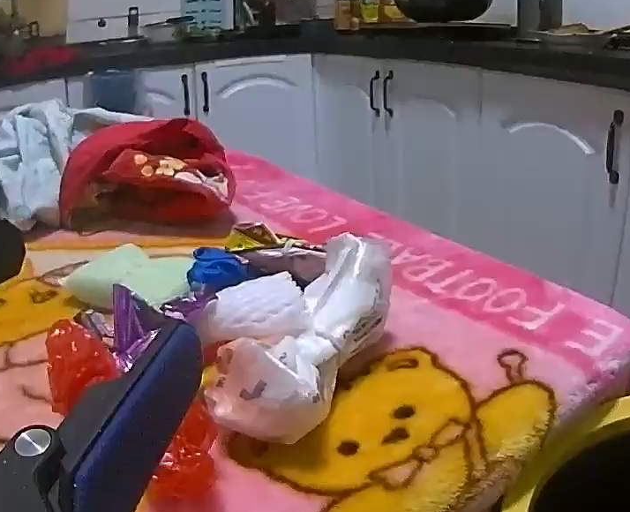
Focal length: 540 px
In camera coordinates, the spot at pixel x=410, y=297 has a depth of 452 mm.
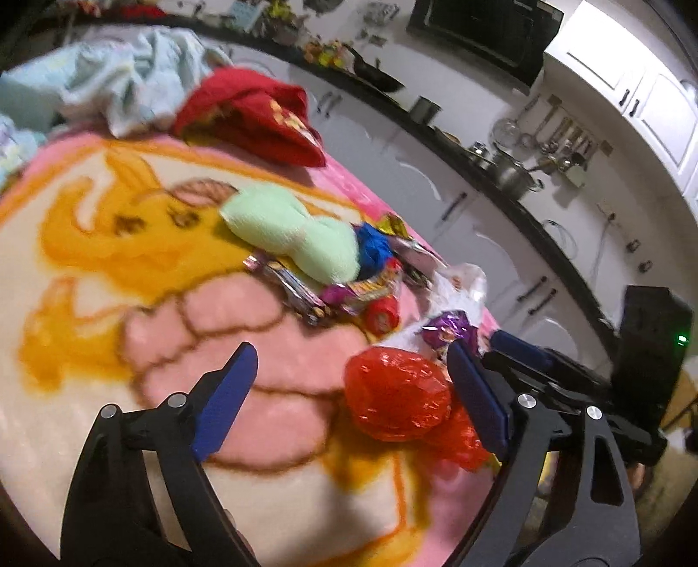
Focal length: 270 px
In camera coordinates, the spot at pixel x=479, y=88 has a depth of 1094 mm.
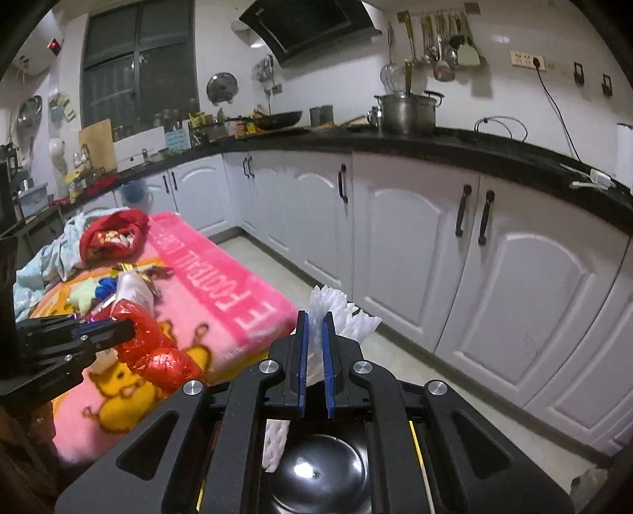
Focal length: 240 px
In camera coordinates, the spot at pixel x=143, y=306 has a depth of 278 mm.
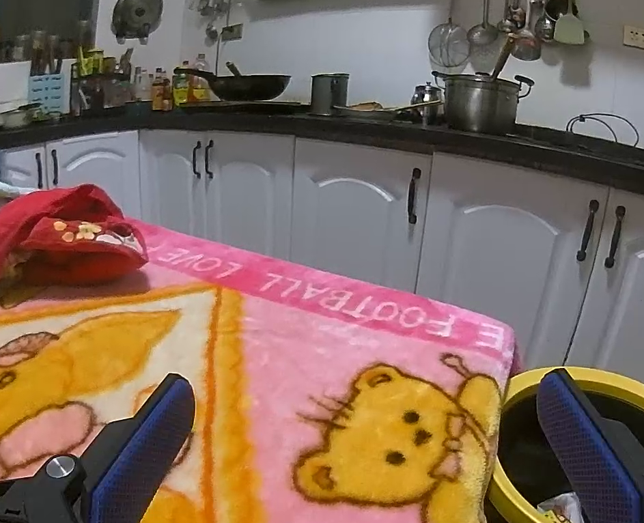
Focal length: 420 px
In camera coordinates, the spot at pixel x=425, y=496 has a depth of 220 mm.
